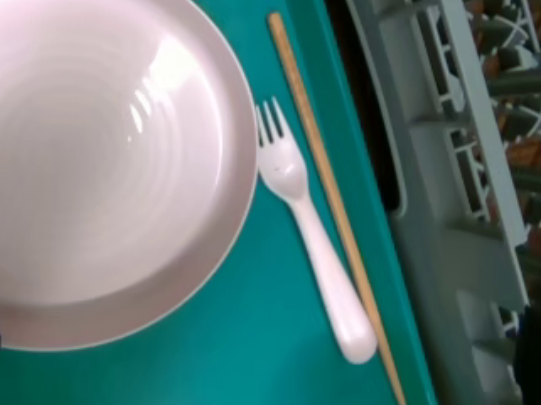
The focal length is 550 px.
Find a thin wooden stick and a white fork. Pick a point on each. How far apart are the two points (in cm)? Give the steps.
Thin wooden stick: pixel (280, 36), depth ≈ 29.3 cm
White fork: pixel (280, 161), depth ≈ 29.2 cm
Difference in the image plane ≈ 6.6 cm
Depth difference = 29.3 - 29.2 = 0.1 cm
Straight-line distance = sqrt(difference in the image plane^2 + depth difference^2) = sqrt(6.6^2 + 0.1^2) = 6.6 cm
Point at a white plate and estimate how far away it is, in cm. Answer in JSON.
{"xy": [44, 135], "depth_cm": 26.5}
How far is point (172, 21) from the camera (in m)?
0.271
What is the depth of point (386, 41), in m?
0.259
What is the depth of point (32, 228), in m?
0.264
